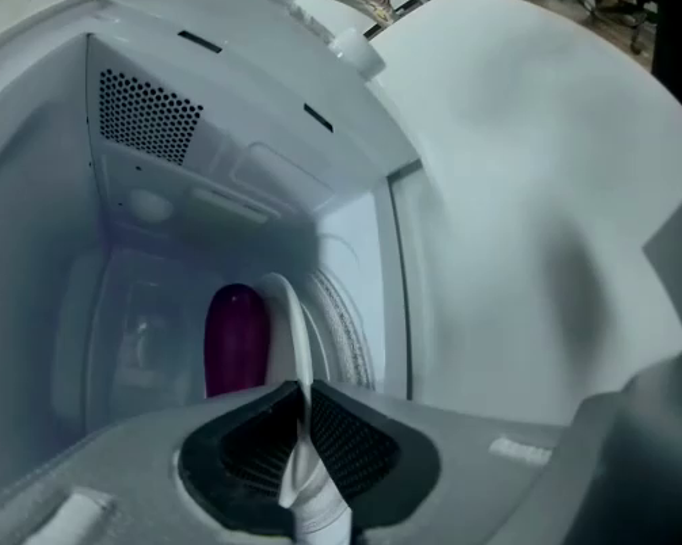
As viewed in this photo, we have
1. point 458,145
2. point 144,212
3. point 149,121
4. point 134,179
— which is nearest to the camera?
point 149,121

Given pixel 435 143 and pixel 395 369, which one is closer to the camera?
pixel 395 369

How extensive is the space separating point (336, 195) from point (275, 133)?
0.191 ft

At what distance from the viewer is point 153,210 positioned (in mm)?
121

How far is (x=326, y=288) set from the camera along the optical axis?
14.7cm

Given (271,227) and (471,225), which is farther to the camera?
(271,227)

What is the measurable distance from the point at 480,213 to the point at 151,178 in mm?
230

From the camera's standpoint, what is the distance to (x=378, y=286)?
0.396 feet

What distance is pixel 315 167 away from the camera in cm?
11.6

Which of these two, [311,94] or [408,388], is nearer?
[311,94]

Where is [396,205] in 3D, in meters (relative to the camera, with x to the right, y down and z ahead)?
(0.052, -0.062, 0.186)

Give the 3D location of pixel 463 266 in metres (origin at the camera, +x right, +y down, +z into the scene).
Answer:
(0.086, -0.005, 0.137)

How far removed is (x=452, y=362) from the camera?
4.81 inches

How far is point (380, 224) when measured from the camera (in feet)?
0.451

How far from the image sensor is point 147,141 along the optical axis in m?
0.072

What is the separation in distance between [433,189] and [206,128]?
0.170m

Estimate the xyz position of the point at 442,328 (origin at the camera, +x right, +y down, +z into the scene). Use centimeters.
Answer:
(7.0, 3.8, 13.3)

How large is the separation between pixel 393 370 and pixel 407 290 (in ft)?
0.213

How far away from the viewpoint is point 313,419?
9.5 centimetres

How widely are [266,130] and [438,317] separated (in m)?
0.156

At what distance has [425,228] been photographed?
0.163 meters

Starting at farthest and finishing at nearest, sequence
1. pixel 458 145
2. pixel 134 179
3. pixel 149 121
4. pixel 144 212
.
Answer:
pixel 458 145 → pixel 144 212 → pixel 134 179 → pixel 149 121

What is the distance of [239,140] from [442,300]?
0.160m
